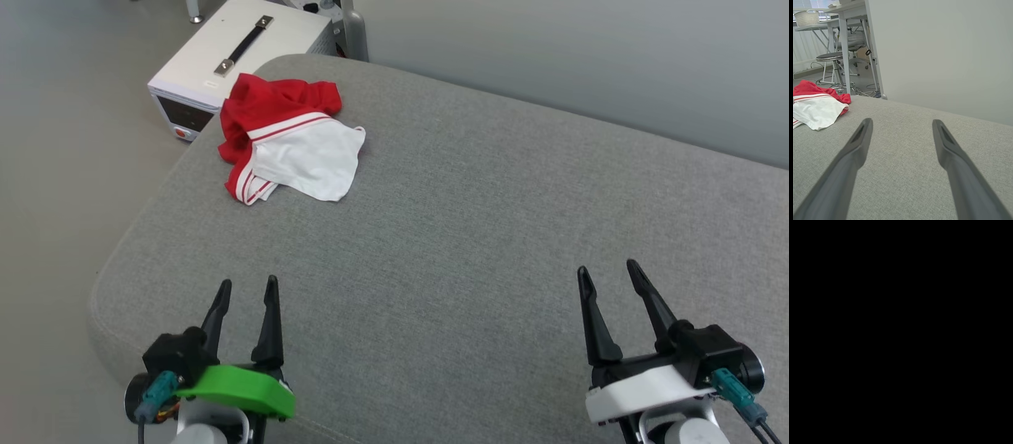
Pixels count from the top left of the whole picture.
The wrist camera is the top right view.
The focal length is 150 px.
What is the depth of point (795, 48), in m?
2.767
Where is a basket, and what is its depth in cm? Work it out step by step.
Location: (807, 18)
Opposite edges: (795, 20), (818, 16)
Apparent size = sqrt((818 - 795)**2 + (20 - 16)**2) = 23 px
Real size ~ 28.0 cm
Distance = focal length * real size / apparent size = 150 * 28.0 / 23 = 182.6 cm
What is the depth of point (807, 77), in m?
2.787
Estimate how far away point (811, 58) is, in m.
2.975
